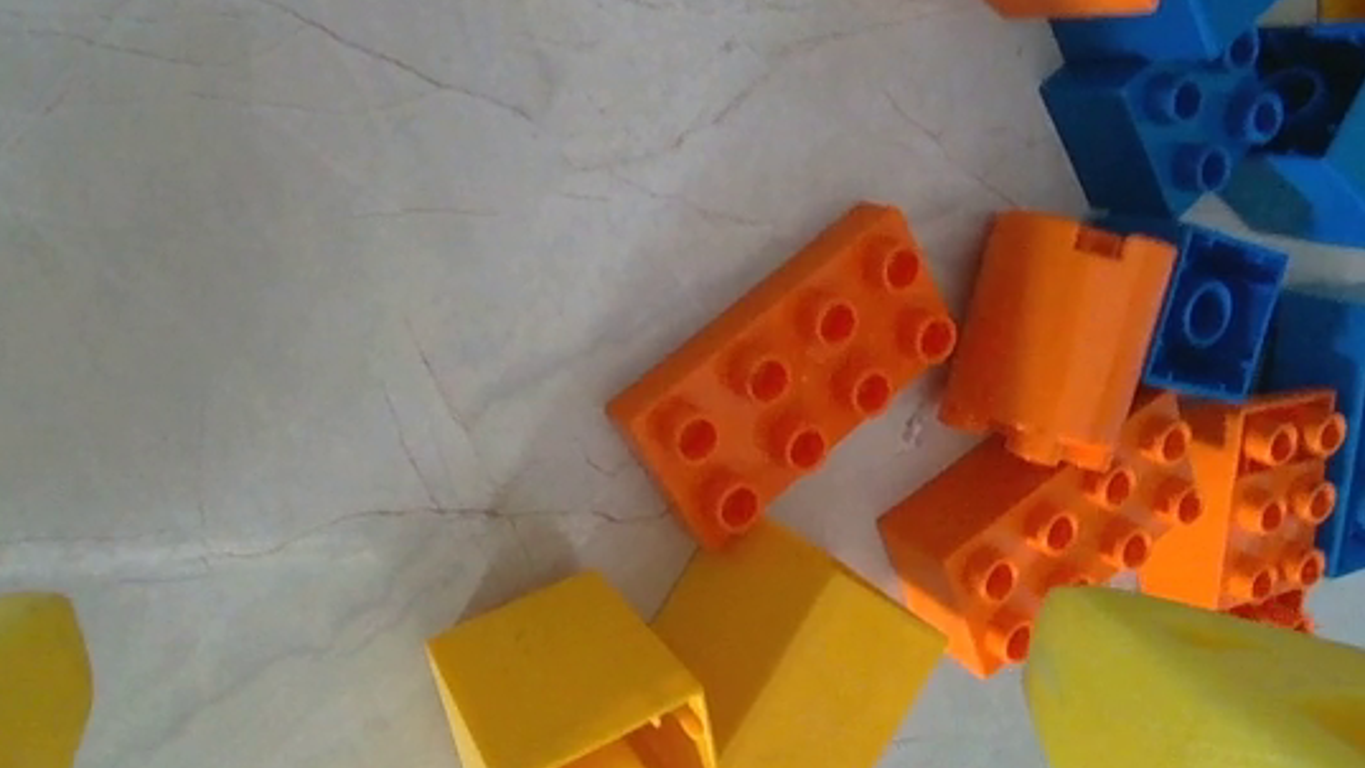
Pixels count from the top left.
[INFO] width across the orange brick seen at (812, 352): 1.3 inches.
[INFO] approx. length of the orange brick seen at (812, 352): 2.4 inches.
[INFO] sensor-to-orange brick seen at (812, 352) distance: 6.9 inches.
